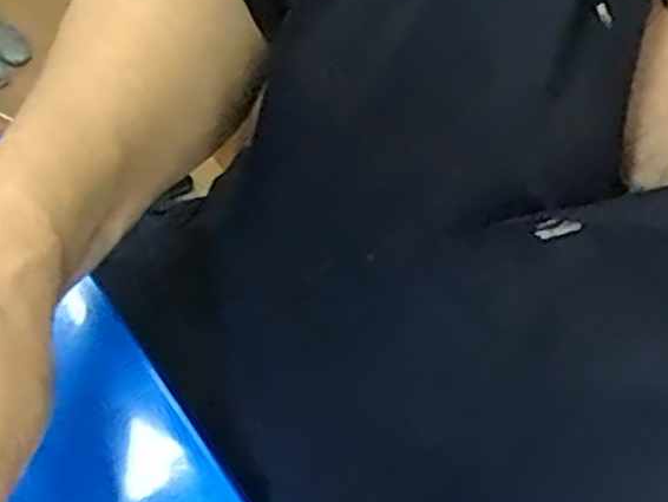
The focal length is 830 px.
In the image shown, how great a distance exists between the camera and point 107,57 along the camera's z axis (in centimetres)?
30.1

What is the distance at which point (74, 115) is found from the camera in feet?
0.91

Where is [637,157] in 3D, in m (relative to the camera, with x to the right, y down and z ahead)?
(0.067, -0.022, 0.200)

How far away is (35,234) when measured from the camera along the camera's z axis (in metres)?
0.24

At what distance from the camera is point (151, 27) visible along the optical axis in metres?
0.32

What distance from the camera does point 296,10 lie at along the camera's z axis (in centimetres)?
36.0

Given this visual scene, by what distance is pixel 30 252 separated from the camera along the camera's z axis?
235 mm

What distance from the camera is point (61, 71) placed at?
11.52 inches

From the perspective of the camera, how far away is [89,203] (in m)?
0.27

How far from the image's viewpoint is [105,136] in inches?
11.00
